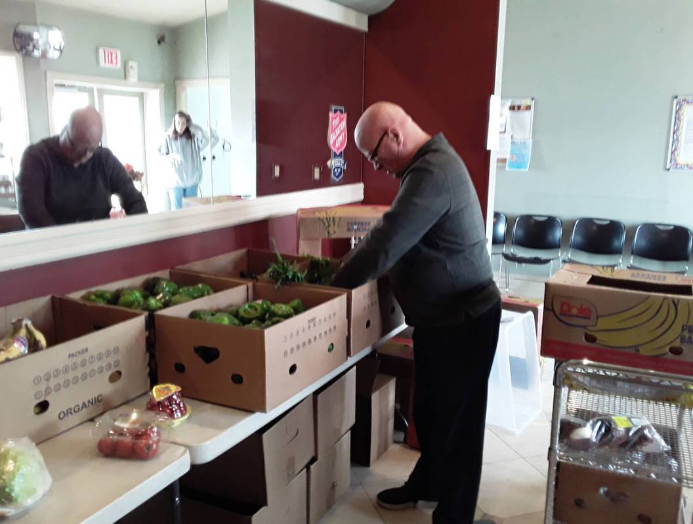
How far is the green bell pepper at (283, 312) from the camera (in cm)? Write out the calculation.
Opposite edges: (269, 309), (294, 312)
Physical span ≈ 8.2 cm
Span in pixels = sqrt((294 - 269)^2 + (312 - 309)^2) = 25 px
Focal length ≈ 580 px
Distance = focal length * physical span / span in pixels = 580 * 8.2 / 25 = 190.2 cm
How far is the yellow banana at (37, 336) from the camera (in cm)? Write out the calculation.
Opposite edges: (28, 318), (36, 351)
Physical span ≈ 9.1 cm
Span in pixels = sqrt((36 - 28)^2 + (351 - 318)^2) = 34 px
Distance = focal length * physical span / span in pixels = 580 * 9.1 / 34 = 155.2 cm
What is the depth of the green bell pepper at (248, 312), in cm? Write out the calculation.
Opposite edges: (236, 312), (263, 312)
Physical span ≈ 8.5 cm
Span in pixels = 263 - 236 = 27 px
Distance = focal length * physical span / span in pixels = 580 * 8.5 / 27 = 182.6 cm
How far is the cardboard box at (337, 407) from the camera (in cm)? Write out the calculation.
Opposite edges: (355, 367), (317, 457)
Physical span ≈ 39.5 cm
Span in pixels = sqrt((355 - 317)^2 + (457 - 367)^2) = 98 px
Distance = focal length * physical span / span in pixels = 580 * 39.5 / 98 = 233.8 cm
